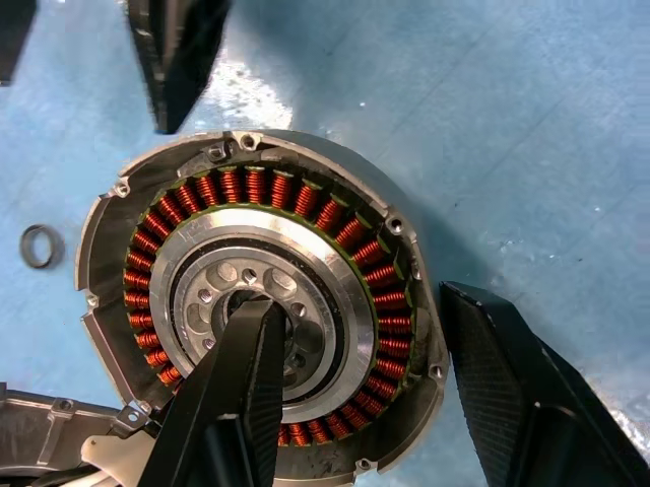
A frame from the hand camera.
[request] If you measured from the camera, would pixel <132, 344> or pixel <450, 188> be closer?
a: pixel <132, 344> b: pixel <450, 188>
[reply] a
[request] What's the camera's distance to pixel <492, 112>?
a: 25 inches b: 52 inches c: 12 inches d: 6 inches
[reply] d
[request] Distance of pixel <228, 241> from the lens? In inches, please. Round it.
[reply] 4 inches
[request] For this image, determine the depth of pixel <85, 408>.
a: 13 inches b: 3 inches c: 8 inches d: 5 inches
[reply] d
